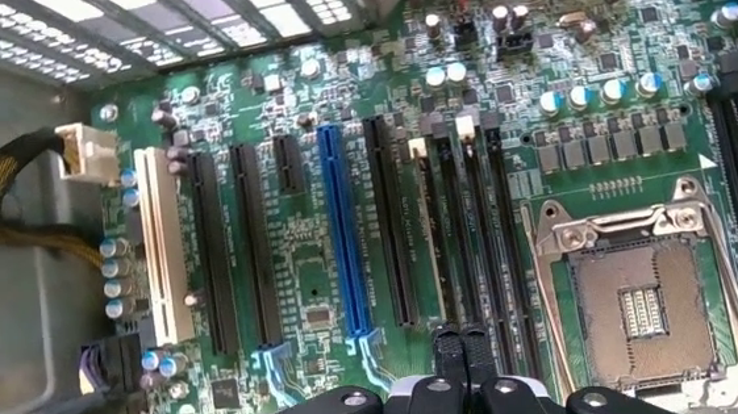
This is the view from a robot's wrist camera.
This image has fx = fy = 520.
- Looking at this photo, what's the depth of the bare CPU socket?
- 21.0 cm
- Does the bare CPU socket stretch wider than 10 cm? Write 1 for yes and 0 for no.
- 0
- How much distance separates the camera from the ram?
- 22.0 cm
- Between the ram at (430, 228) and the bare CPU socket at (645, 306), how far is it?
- 9.3 cm
